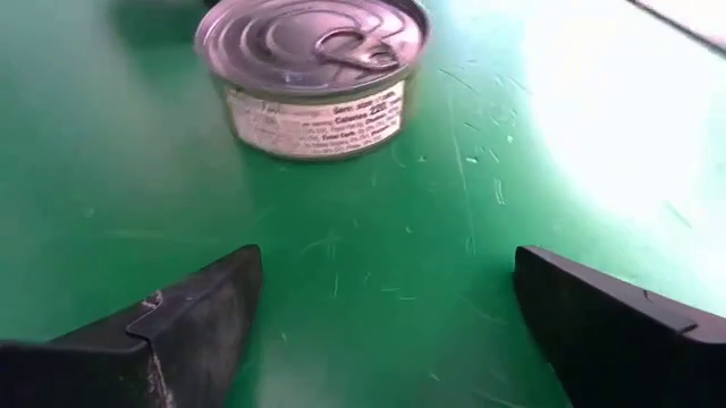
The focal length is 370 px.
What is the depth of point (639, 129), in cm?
14.1
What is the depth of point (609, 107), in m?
0.149
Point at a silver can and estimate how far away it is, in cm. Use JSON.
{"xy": [311, 60], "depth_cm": 11.7}
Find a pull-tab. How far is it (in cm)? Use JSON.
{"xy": [371, 56], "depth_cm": 11.9}
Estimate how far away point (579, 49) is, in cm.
17.5
